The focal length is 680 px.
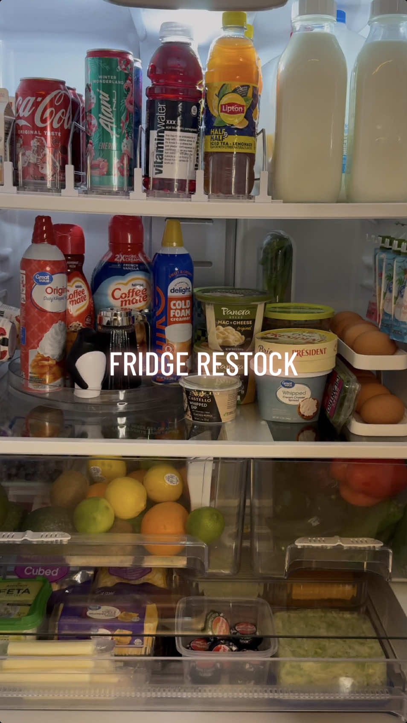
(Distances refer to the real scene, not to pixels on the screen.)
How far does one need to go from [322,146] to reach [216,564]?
28.3 inches

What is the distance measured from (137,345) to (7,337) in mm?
239

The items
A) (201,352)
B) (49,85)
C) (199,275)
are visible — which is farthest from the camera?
(199,275)

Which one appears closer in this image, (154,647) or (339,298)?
(154,647)

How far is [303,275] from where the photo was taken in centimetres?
155

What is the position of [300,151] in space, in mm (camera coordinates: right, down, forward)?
(152, -328, 1057)

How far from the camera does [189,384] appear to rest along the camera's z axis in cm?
115

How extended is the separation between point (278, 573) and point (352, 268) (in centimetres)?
72

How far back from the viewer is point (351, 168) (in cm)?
109

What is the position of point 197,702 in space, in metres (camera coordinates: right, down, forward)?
(-0.01, 0.54, 1.07)

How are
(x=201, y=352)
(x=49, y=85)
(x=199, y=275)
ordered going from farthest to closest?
(x=199, y=275) → (x=201, y=352) → (x=49, y=85)

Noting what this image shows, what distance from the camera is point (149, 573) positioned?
47.1 inches

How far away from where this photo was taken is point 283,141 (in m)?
1.07

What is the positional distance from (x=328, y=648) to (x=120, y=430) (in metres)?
0.49

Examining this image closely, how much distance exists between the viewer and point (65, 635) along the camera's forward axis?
109 cm

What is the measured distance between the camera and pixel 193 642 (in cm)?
110

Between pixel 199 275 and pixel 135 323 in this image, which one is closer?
pixel 135 323

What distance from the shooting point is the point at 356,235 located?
1.53m

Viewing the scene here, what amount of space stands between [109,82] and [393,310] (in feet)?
1.97

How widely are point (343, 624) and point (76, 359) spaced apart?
2.10 ft

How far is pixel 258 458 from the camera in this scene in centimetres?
117

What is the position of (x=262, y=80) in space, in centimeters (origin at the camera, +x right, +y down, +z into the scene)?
(11, -52, 124)

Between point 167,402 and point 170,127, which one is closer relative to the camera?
point 170,127
